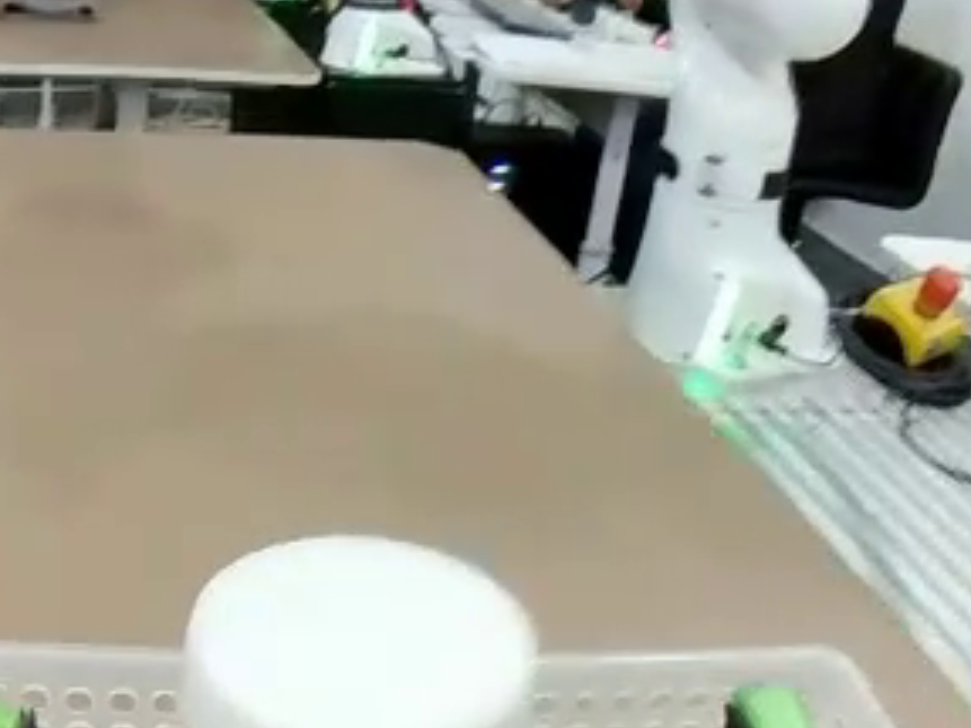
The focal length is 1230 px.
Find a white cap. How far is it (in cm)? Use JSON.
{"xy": [360, 668], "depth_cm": 15.5}
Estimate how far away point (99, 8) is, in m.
2.331
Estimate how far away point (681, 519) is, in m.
0.562
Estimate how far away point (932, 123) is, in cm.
259.9
